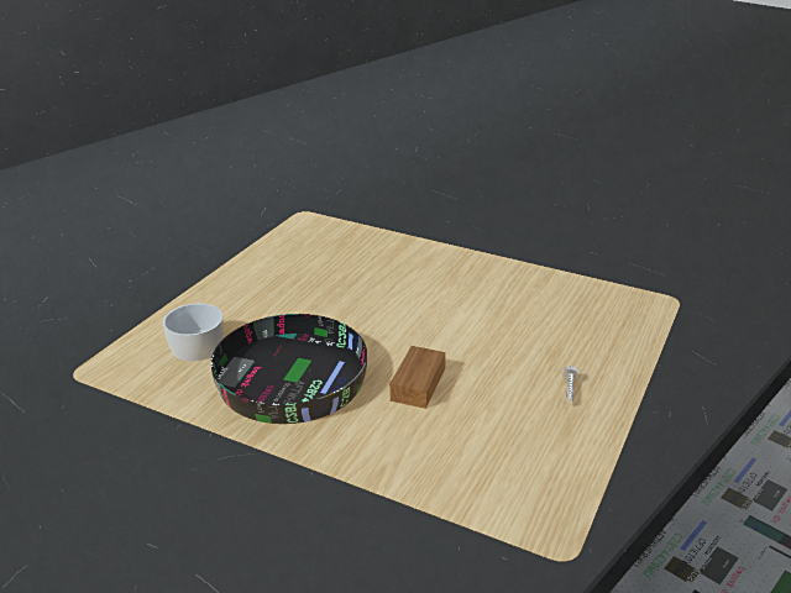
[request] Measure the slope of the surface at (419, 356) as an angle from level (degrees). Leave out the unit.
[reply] 0
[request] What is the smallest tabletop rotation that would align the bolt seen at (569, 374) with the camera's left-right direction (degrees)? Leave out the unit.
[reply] 77
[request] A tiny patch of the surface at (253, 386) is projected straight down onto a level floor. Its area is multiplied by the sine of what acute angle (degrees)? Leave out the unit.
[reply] 90
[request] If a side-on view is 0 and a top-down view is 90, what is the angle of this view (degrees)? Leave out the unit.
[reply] 32
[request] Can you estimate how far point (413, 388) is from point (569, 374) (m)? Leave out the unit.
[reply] 0.115
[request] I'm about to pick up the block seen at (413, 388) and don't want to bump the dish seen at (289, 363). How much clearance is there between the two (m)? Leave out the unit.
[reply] 0.021
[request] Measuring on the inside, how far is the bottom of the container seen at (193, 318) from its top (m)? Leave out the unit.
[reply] 0.022
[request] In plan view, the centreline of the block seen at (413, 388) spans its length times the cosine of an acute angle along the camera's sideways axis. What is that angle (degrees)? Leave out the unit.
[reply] 71
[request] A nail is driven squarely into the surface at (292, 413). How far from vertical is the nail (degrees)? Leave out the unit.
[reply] 82
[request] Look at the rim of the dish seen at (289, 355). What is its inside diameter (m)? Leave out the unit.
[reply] 0.109
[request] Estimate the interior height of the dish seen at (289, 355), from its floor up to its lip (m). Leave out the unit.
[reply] 0.016
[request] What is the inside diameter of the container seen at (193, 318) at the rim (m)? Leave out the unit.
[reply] 0.041
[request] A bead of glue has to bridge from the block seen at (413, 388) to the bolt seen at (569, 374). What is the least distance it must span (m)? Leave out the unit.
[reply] 0.084
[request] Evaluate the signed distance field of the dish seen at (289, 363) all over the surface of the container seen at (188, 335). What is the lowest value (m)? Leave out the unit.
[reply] 0.008
